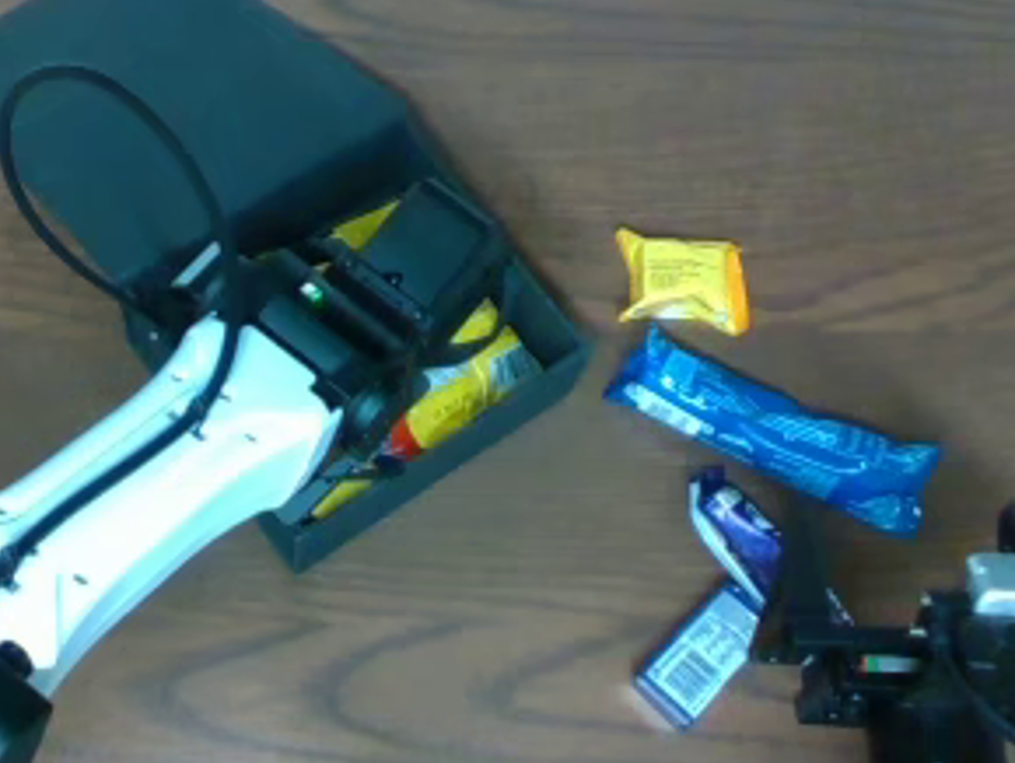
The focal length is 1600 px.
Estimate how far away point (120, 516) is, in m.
0.513
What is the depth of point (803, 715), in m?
0.733
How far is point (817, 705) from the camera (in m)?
0.715
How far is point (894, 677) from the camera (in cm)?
68.6
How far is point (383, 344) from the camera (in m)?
0.607
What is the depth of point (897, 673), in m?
0.687
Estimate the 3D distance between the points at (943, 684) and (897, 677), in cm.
1.9
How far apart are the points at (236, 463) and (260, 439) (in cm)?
1.5
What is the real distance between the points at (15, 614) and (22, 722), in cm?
3.9
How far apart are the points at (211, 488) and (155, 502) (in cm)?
2.4
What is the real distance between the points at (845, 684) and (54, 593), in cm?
37.3
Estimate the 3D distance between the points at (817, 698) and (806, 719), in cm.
2.7
